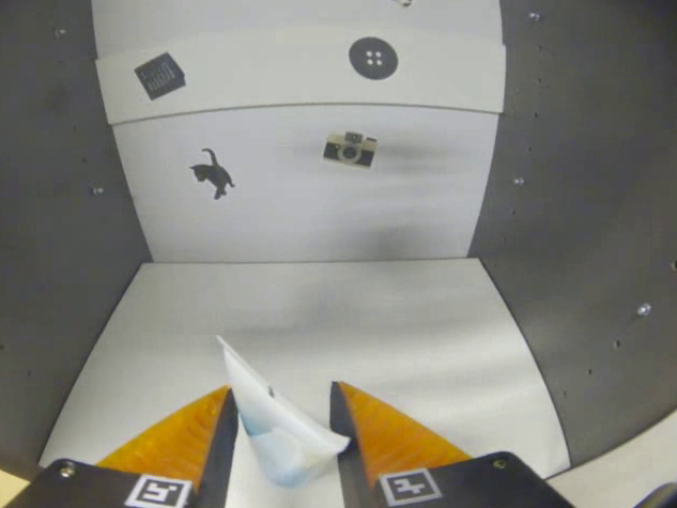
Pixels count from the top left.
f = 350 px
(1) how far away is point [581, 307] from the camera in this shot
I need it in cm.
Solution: 18 cm
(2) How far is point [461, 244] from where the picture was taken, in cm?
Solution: 35 cm
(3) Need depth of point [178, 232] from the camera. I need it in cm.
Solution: 32 cm
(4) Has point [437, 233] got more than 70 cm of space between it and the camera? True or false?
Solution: false
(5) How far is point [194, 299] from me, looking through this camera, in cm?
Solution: 27 cm
